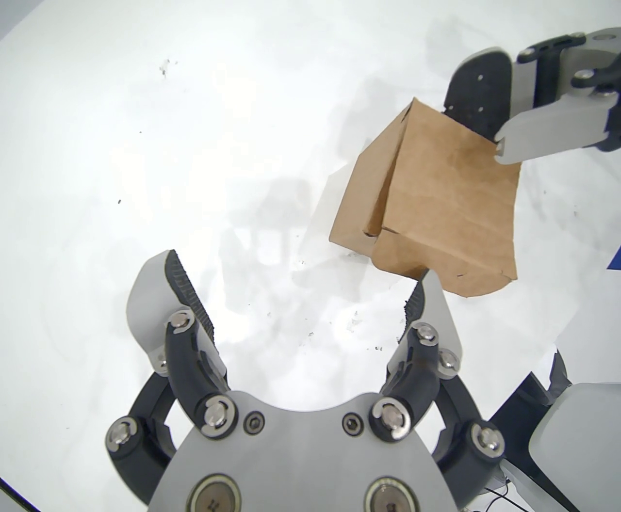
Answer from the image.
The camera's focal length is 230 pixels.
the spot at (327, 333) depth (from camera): 21cm.
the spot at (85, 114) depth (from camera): 17cm.
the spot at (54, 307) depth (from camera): 18cm.
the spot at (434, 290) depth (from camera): 11cm.
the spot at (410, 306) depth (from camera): 11cm.
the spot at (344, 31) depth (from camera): 19cm.
